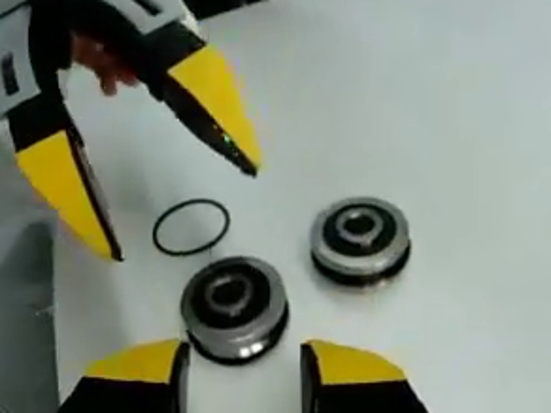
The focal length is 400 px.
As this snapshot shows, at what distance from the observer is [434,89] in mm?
279

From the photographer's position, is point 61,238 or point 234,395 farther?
point 61,238

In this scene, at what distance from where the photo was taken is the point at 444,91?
10.79 inches

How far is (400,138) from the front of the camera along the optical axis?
0.242 metres

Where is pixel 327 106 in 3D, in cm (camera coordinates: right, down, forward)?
(3.9, -7.4, 28.9)

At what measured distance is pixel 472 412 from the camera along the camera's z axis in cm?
11.6

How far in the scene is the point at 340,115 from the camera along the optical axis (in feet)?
0.901

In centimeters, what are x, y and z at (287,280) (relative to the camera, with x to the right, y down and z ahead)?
(0.6, 3.3, 17.8)

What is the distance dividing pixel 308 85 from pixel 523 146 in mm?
180

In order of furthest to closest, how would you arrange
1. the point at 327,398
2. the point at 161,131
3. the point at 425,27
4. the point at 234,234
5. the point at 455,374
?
the point at 425,27 > the point at 161,131 > the point at 234,234 > the point at 455,374 > the point at 327,398

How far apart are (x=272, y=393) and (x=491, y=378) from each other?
8.1cm

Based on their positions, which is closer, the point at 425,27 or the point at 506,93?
the point at 506,93

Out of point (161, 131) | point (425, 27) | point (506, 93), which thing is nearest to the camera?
point (506, 93)

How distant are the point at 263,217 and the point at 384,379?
13.2 centimetres

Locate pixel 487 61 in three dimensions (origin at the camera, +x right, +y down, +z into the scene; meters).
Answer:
(0.190, -0.119, 0.299)

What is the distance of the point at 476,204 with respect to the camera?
7.36 inches

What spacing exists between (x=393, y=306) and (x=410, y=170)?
0.091 meters

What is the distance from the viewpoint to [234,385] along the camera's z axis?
5.63 inches

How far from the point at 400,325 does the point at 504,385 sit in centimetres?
5.0

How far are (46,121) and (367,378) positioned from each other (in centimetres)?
12.8

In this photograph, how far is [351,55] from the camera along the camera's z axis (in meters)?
0.355

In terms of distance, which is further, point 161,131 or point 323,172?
point 161,131

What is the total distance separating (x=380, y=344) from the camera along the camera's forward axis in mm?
146
